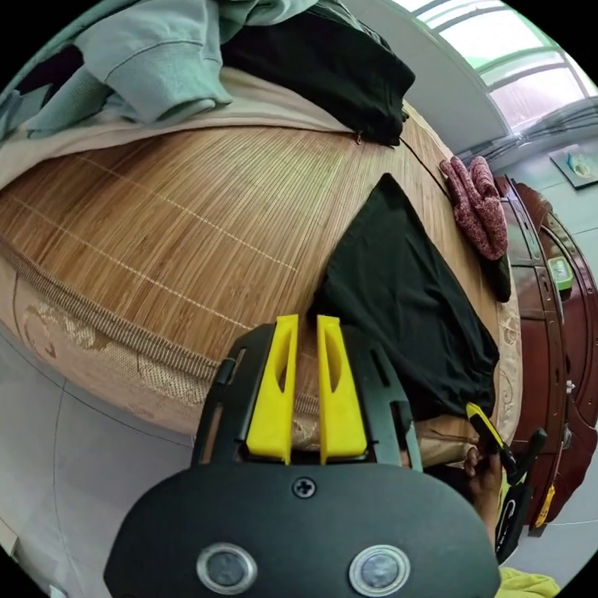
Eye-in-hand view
Operator: For this image, determine the depth of point (489,394).
Robot: 0.373 m or so.
Operator: For this image, determine the depth of point (256,244).
Robot: 0.194 m or so.
Operator: For this image, determine the depth of point (165,401).
Robot: 0.132 m or so.
Operator: For this image, determine the depth of point (438,348).
Robot: 0.309 m or so.
